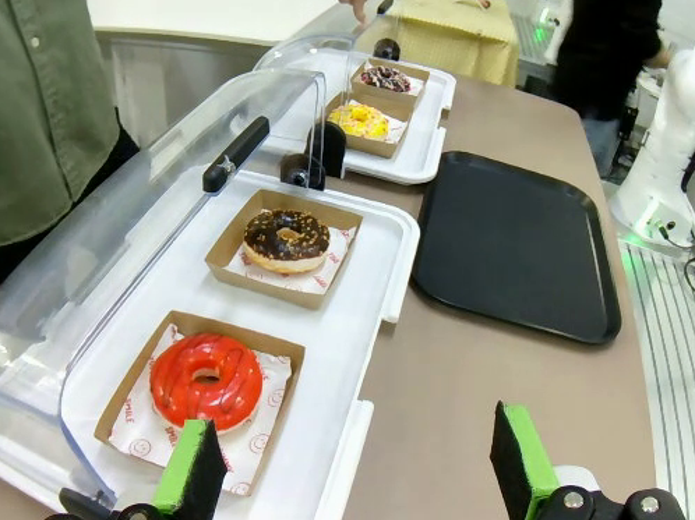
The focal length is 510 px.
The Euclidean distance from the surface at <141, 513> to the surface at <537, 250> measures 68.5 cm.
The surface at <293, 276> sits 56.1 cm from the camera.
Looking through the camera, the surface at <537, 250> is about 69.3 cm away.
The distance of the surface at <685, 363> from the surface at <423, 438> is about 46.1 cm.
